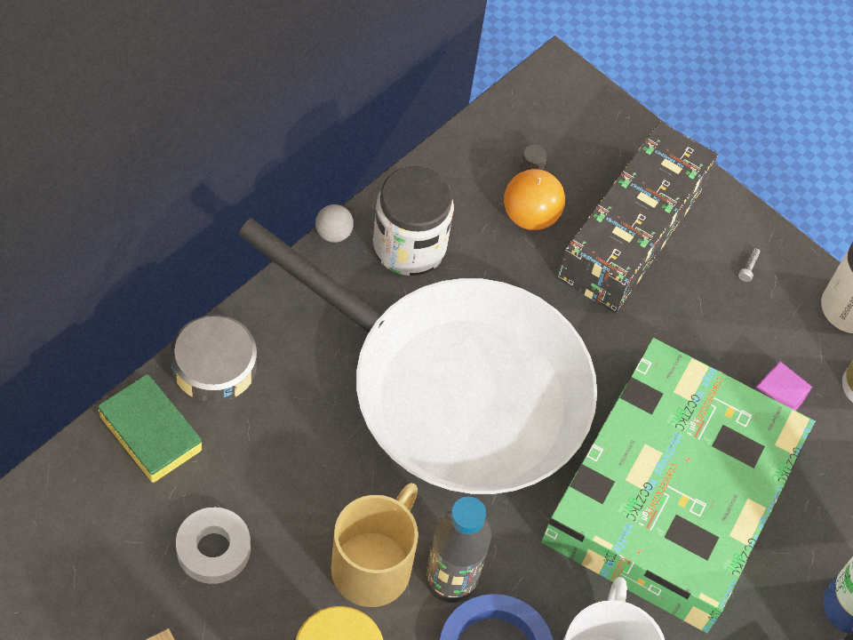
The cap seen at (533, 158) and the bottle seen at (458, 551) sit about 1.7 ft from each other.
The camera is separated from the bolt seen at (748, 268) by 5.9 ft.
The ball seen at (334, 223) and the bolt seen at (748, 268) sit about 1.5 ft from each other.
Seen from the camera, the ball seen at (334, 223) lies further off than the bottle seen at (458, 551) by about 0.8 ft.
The vector from the surface at (821, 1) to the surface at (120, 220) has a length of 5.5 ft.
Seen from the camera, the surface at (419, 364) lies at a depth of 5.6 ft.
